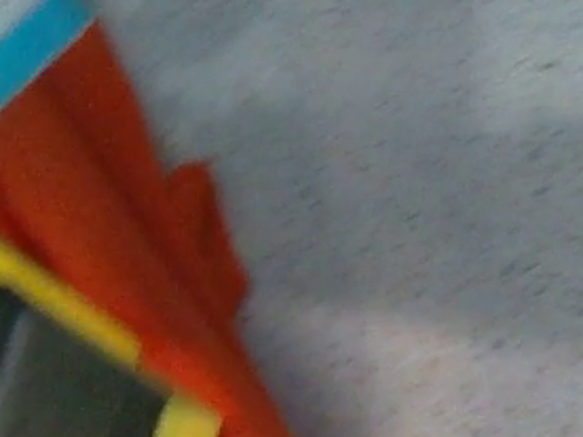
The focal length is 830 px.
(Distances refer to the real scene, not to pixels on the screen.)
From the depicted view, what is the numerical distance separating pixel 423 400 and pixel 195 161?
0.161 meters

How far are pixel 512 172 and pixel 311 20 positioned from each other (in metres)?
0.132

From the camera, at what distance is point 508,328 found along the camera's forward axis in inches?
12.49

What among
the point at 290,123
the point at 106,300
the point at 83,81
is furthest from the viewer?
the point at 83,81

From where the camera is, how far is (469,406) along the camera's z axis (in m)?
0.310

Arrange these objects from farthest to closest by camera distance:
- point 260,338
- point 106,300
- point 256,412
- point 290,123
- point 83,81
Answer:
point 83,81, point 290,123, point 260,338, point 106,300, point 256,412

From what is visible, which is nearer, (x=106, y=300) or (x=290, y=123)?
(x=106, y=300)

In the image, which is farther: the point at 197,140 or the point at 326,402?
the point at 197,140

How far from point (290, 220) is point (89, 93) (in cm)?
12.4

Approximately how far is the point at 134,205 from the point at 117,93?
0.247 feet

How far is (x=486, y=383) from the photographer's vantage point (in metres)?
0.311

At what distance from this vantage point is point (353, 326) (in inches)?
13.38

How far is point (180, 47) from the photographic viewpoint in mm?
434

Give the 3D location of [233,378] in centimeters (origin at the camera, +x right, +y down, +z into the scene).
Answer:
(-2.1, 5.9, 30.2)

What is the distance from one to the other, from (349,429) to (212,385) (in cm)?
6.5

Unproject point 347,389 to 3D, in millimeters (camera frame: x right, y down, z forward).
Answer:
(23, 69, 329)

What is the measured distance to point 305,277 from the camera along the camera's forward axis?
357 millimetres

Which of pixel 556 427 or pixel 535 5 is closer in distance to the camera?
pixel 556 427

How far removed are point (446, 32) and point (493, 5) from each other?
25 millimetres

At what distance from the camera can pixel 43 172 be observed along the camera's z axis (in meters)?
0.372

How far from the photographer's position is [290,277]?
359 mm

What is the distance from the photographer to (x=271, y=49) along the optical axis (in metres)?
0.415

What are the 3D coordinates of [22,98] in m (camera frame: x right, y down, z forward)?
(-0.121, -0.054, 0.400)
